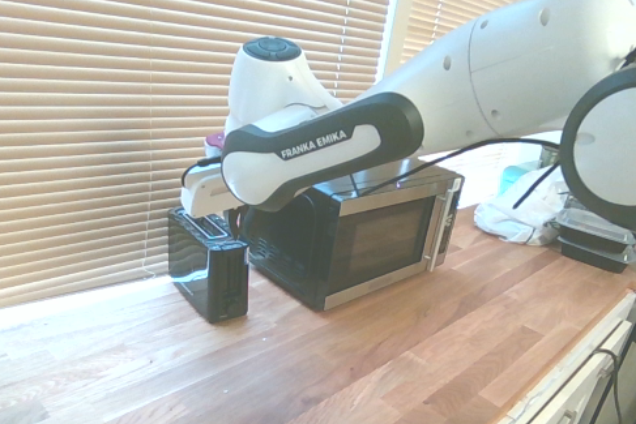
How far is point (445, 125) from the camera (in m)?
0.451
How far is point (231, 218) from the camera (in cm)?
80.4
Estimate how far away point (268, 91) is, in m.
0.609
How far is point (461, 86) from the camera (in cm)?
42.9
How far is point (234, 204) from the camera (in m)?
0.768
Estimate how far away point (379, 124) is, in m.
0.455
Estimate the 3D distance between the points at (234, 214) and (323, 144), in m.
0.343
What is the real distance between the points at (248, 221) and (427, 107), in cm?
47.3
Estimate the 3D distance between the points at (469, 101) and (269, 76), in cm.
26.1
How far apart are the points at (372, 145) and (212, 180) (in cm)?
30.7
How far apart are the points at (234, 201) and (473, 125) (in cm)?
41.7
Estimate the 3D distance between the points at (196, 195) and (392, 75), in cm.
34.9
